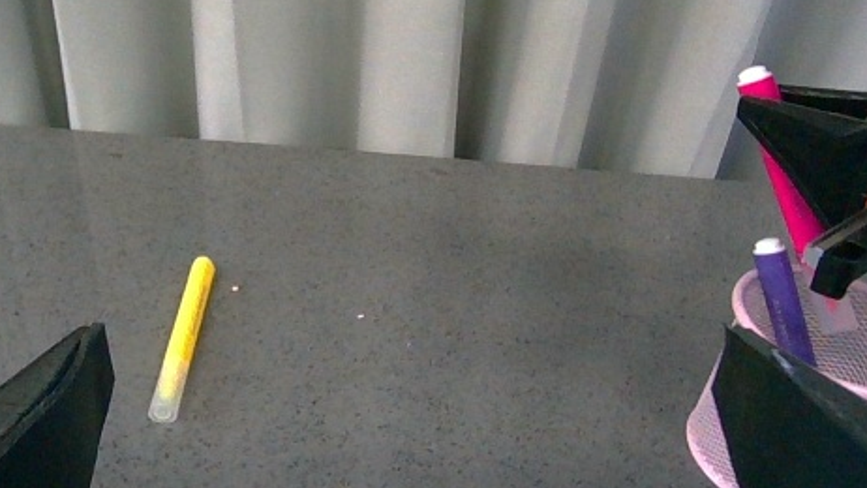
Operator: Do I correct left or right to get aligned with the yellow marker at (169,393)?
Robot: left
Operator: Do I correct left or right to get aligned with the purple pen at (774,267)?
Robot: right
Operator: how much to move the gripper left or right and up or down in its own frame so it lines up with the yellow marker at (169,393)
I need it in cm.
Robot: 10.2 left and 23.3 down
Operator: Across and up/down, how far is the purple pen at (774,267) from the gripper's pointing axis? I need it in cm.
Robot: 19.7 right and 13.3 down
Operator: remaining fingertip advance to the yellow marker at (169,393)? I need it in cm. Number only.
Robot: 23.0
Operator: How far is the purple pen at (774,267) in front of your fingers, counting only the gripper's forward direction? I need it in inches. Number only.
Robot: 8.2
